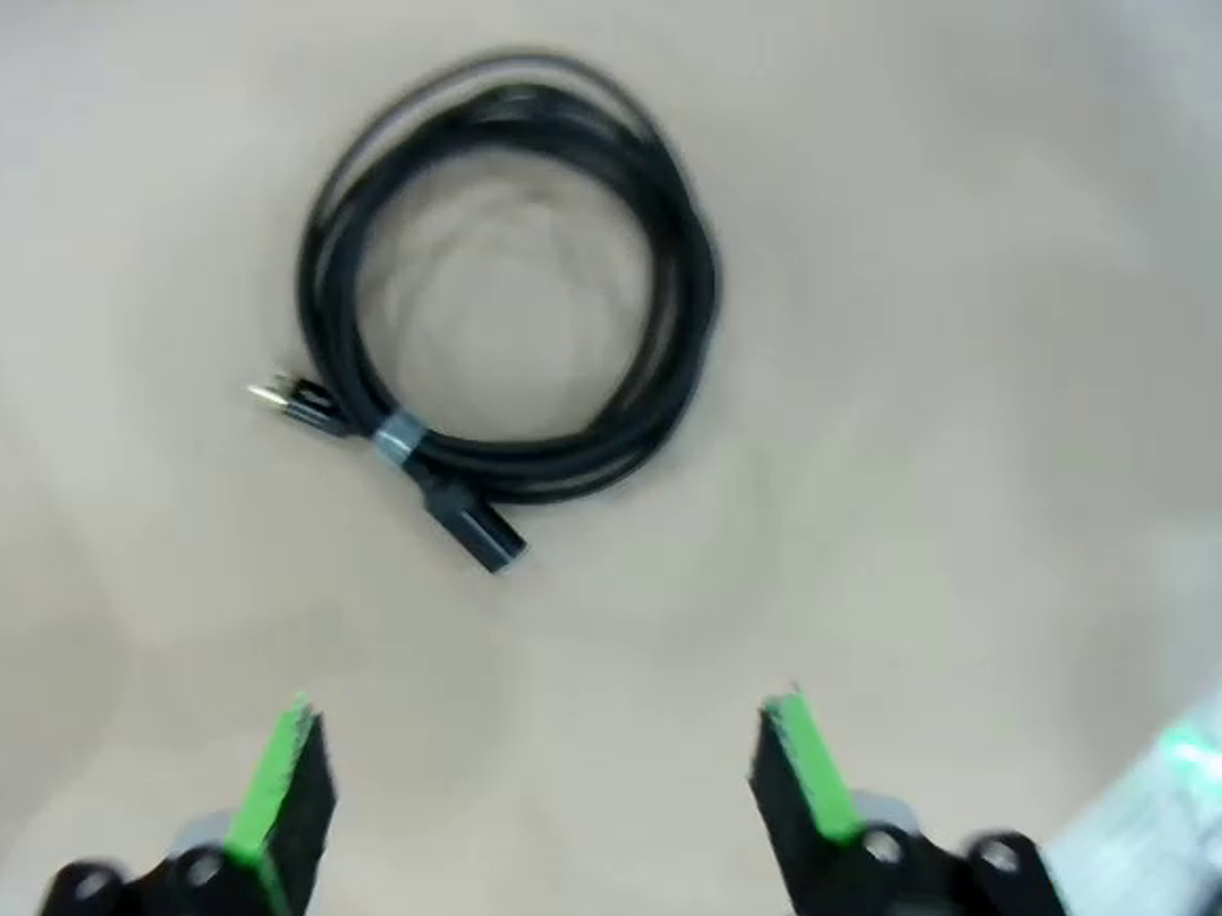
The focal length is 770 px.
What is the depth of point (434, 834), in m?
0.26
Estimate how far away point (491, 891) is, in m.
0.26
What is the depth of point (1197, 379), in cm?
27.5
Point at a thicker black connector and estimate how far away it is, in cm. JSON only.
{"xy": [468, 517], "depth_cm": 23.2}
